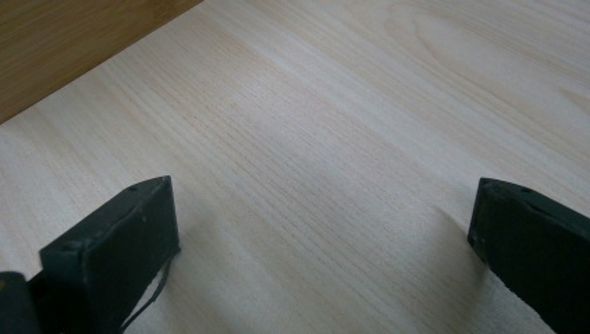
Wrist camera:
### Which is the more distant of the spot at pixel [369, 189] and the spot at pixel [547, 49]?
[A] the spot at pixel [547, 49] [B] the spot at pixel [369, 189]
A

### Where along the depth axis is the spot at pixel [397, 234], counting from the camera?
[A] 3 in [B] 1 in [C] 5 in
C

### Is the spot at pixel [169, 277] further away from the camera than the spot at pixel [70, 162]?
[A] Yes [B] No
B

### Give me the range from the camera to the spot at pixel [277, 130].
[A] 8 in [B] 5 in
B

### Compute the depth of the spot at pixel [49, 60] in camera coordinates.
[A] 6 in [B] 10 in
A

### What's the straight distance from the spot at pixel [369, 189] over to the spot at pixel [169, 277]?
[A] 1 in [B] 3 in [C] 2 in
B

